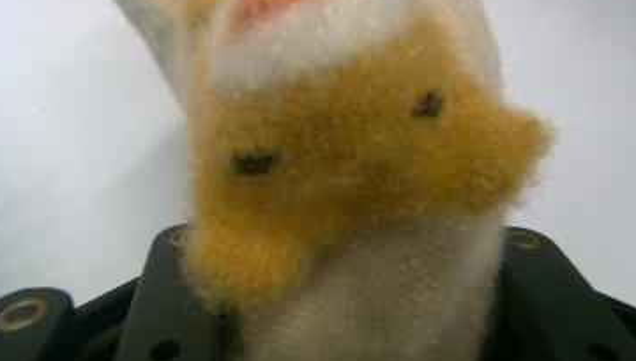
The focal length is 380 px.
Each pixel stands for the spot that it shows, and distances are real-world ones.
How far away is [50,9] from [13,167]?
3.50 inches

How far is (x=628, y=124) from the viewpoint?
0.20 m

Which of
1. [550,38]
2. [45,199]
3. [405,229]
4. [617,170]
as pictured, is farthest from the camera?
[550,38]

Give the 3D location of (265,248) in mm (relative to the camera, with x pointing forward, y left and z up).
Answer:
(55, 8, -10)

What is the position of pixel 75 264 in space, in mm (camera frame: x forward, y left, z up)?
(162, 105, -36)

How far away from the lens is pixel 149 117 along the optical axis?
0.607 feet

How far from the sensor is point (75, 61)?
0.629ft

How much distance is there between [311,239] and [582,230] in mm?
179

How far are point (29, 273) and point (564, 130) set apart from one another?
261 mm

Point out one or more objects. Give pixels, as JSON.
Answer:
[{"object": "fuzzy glove", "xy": [357, 179]}]

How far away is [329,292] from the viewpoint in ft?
0.19

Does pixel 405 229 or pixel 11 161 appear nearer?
pixel 405 229

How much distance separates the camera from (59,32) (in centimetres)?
19.6

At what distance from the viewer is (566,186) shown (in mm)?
189

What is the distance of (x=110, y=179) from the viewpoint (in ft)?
0.57

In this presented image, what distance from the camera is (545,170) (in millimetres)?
191

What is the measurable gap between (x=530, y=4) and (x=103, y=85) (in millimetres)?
237

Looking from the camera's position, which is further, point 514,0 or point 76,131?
point 514,0
